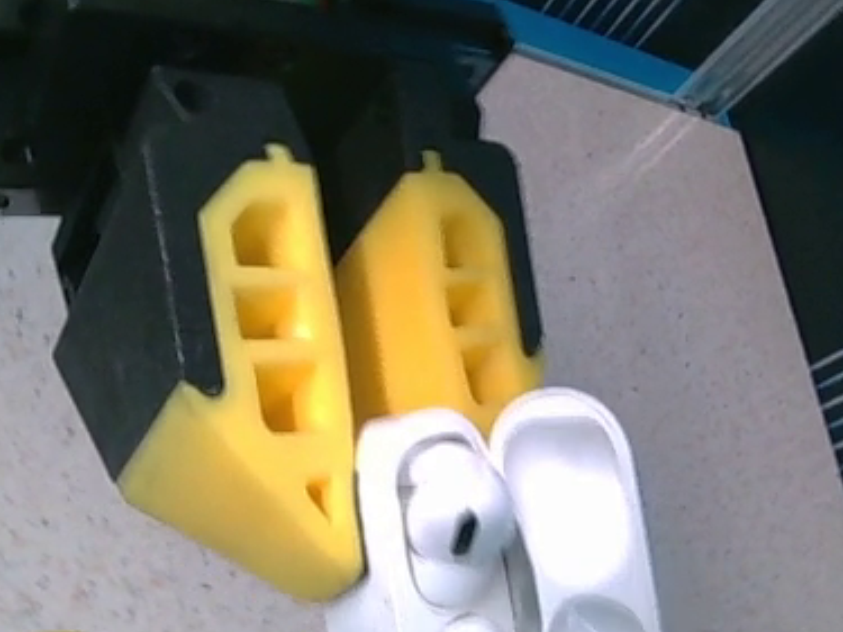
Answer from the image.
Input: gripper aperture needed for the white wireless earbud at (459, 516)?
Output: 1.6 cm
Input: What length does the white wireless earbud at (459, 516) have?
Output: 2.3 cm
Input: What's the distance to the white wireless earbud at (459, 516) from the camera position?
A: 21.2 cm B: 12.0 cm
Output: B
